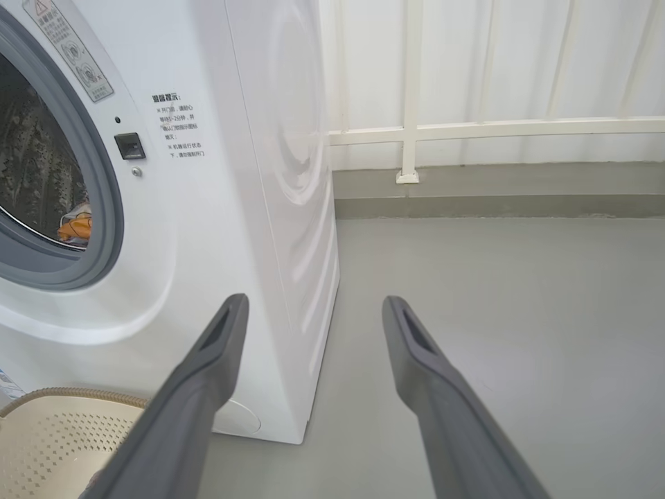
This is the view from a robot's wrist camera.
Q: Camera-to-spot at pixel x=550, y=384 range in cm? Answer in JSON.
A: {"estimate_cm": 51.2}
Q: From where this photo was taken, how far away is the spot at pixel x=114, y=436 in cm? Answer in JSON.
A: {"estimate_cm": 43.6}
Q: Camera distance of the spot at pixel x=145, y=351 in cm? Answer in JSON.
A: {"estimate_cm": 36.4}
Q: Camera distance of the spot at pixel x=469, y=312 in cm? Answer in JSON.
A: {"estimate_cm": 64.2}
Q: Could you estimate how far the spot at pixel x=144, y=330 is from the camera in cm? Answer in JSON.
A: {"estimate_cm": 34.4}
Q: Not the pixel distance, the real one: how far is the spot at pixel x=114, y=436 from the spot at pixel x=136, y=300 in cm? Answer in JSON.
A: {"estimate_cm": 23.9}
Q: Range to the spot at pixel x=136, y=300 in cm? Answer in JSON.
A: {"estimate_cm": 34.3}
